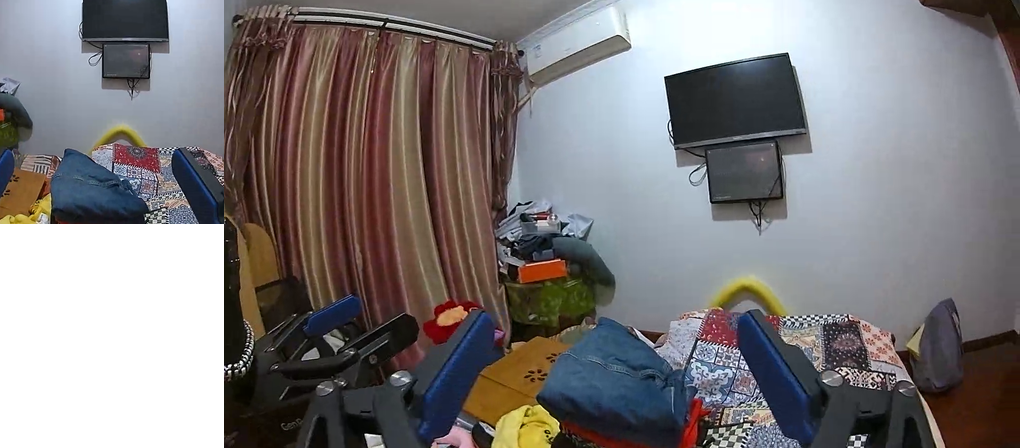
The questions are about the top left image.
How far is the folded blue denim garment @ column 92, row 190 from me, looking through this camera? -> 43 centimeters.
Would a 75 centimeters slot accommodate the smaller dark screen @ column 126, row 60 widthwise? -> Yes.
